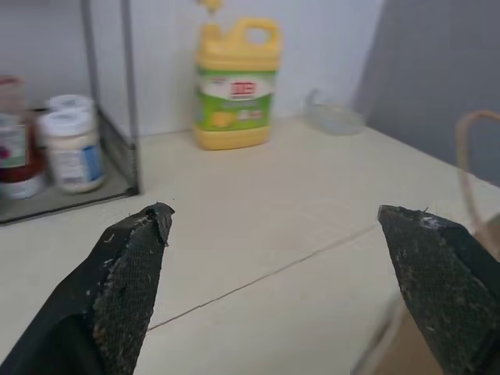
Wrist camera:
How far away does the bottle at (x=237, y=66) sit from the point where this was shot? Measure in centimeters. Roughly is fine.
About 52 centimeters
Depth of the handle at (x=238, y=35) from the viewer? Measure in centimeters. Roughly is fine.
About 51 centimeters
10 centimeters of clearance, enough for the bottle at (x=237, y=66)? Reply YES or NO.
NO
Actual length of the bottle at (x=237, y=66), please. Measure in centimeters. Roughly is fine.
About 22 centimeters
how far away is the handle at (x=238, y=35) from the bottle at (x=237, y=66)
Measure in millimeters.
About 49 millimeters
